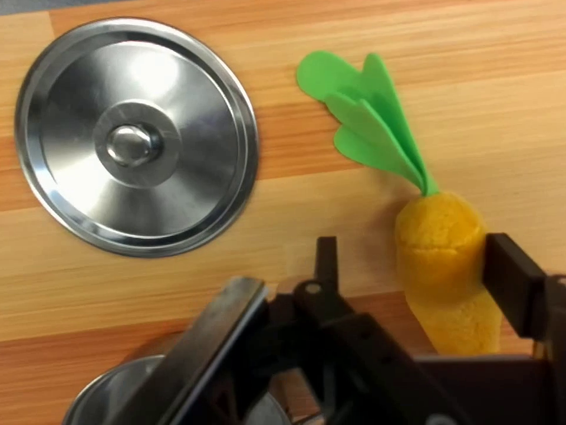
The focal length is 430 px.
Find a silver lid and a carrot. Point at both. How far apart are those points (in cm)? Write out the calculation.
Silver lid: pixel (137, 141), depth: about 18.2 cm
Carrot: pixel (441, 260), depth: about 16.4 cm
Difference in the image plane: about 13.3 cm
Depth difference = 18.2 - 16.4 = 1.8 cm
Total distance = sqrt(difference in the image plane^2 + depth difference^2) = sqrt(13.3^2 + 1.8^2) = 13.4 cm
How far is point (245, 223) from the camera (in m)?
0.193
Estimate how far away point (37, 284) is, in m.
0.196
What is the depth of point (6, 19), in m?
0.171
